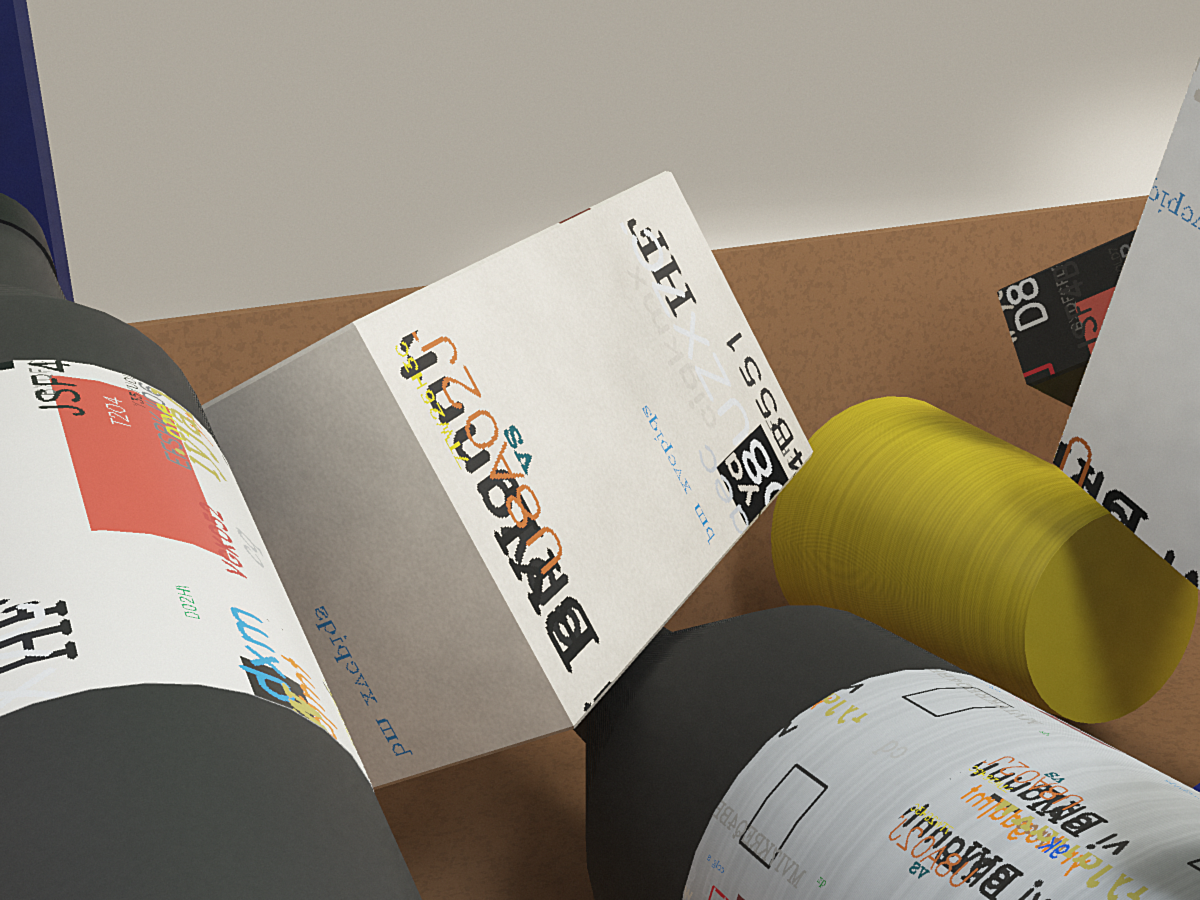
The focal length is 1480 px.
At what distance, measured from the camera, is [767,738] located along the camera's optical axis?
8.94 inches

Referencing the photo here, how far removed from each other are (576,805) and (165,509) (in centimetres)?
20.3

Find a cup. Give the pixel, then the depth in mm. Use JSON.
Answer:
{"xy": [980, 560], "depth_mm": 355}

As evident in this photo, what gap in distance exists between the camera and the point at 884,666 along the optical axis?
23.6cm

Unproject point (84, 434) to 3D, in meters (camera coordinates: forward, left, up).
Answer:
(0.187, 0.065, 0.002)

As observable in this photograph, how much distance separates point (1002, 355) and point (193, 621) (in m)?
0.38

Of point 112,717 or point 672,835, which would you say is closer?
point 112,717

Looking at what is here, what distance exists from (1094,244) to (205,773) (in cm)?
42.9

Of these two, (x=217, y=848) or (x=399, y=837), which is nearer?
(x=217, y=848)

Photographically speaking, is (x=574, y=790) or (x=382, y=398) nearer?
(x=382, y=398)

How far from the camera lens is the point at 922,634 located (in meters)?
0.38

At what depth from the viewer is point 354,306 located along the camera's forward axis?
401 millimetres

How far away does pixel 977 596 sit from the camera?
1.160 ft

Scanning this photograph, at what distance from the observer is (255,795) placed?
5.34 inches

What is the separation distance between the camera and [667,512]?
0.29 metres

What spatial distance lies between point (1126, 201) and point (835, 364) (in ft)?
0.41

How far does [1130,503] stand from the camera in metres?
0.31

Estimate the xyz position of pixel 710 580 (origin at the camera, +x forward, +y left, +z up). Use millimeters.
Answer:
(464, -35, -41)
